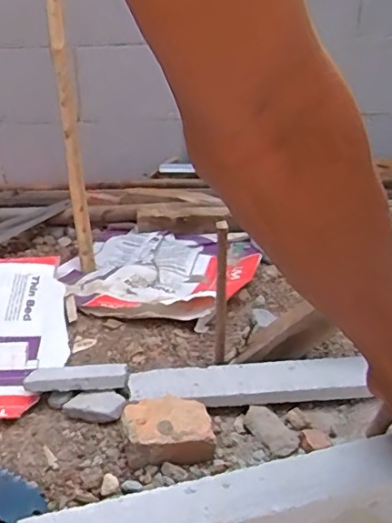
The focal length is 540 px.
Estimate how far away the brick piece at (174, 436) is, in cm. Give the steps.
Edge pixels: (123, 432), (214, 432)
Real size ≈ 11.2 cm
Apparent size = 214 - 123 = 91 px
Distance from the camera = focal length · real size / apparent size = 540 · 11.2 / 91 = 66.5 cm
